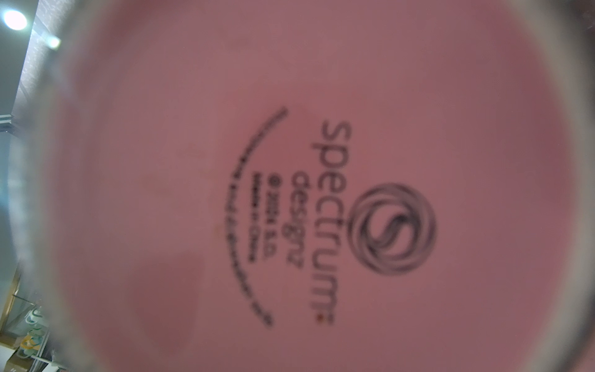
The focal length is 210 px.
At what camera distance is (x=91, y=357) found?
0.157ft

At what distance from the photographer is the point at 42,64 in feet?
0.232

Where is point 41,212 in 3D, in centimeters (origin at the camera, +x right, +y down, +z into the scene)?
(-6.0, 0.6, 5.1)

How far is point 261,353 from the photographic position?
50mm

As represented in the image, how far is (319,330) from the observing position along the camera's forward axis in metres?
0.082

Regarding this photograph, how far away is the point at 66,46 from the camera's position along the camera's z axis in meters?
0.067

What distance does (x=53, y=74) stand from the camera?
6.4cm

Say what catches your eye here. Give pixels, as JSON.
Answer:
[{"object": "mug", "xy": [290, 192]}]

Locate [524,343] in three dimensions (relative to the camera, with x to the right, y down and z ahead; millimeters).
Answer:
(51, 32, 45)

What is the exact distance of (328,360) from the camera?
0.255ft

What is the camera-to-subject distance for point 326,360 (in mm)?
77

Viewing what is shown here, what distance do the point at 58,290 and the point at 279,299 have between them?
54mm
